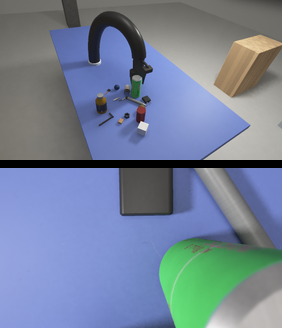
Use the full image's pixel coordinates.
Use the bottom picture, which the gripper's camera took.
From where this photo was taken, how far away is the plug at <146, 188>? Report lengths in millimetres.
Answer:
164mm
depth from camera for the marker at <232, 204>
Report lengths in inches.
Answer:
6.5in
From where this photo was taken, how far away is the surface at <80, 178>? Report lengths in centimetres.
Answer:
18.0cm
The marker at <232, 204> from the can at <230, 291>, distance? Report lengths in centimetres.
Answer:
12.4cm
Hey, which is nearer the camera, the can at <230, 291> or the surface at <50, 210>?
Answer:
the can at <230, 291>
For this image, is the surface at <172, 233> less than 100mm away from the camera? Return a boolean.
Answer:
false
